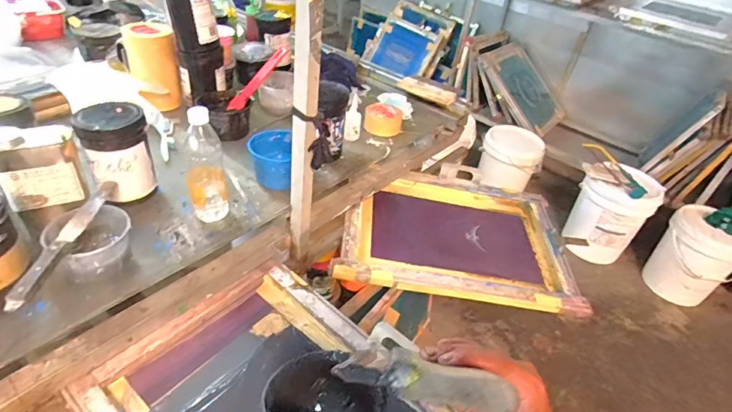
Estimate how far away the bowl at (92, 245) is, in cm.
69.1
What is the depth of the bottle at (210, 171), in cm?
77.9
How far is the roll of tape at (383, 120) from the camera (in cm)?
119.3
